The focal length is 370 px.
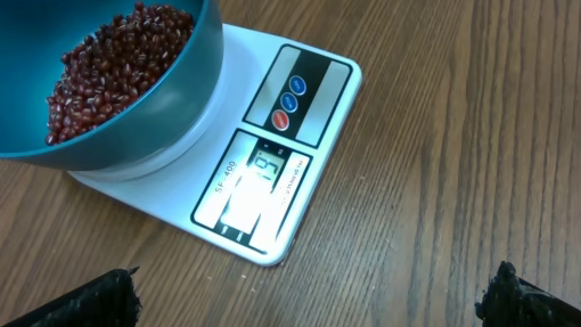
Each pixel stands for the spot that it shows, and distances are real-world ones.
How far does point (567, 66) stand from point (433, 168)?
4.68 inches

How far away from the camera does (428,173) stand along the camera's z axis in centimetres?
23.0

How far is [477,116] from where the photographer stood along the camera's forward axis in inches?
9.32

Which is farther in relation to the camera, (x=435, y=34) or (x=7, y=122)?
(x=435, y=34)

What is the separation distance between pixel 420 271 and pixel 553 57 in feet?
0.573

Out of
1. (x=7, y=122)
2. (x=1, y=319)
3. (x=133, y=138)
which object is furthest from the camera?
(x=1, y=319)

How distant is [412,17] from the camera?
0.279m

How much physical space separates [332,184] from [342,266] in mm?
53

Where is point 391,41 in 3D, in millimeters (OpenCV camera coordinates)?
(77, -93, 275)

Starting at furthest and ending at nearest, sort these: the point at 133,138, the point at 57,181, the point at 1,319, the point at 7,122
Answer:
the point at 57,181
the point at 1,319
the point at 7,122
the point at 133,138

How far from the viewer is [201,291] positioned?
237mm

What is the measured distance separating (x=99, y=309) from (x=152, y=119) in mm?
119

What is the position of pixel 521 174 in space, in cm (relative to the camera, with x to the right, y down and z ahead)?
(14.2, 0.7, 21.6)

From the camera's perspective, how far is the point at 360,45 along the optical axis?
0.920ft

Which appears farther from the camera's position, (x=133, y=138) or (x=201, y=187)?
(x=201, y=187)

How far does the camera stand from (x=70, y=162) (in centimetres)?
19.1

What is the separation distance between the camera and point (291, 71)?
0.858 feet

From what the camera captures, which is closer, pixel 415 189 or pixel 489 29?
pixel 415 189

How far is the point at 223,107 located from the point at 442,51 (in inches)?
6.40

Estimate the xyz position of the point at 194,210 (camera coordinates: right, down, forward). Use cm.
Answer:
(-6.0, 2.9, 23.9)

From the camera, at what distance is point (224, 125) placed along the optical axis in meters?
0.255

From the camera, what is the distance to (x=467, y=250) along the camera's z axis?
208 millimetres

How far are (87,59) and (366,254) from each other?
233 mm
